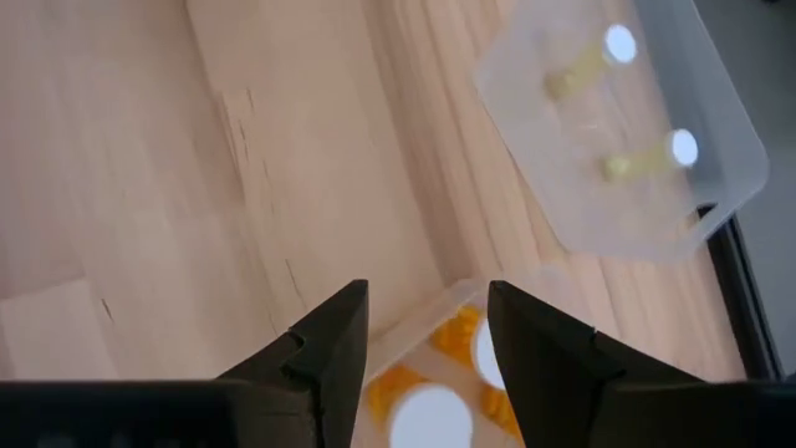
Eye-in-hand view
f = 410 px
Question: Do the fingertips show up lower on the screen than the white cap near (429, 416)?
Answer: No.

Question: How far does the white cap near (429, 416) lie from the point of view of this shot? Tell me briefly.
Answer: Maybe 0.203 meters.

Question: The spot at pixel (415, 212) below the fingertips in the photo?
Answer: No.

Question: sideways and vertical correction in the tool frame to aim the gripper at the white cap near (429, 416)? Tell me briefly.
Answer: Go 0.006 meters right and 0.105 meters down.

